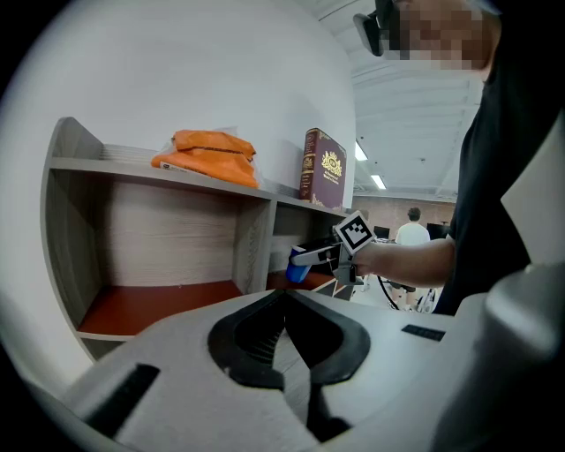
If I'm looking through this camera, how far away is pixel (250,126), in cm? 28.5 centimetres.
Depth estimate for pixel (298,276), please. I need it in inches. 12.0 inches.
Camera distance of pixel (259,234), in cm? 22.5 centimetres.
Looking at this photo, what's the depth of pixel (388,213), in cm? 408.2 centimetres.
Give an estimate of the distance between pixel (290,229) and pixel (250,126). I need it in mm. 317 millimetres.
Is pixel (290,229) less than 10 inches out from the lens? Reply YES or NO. NO.
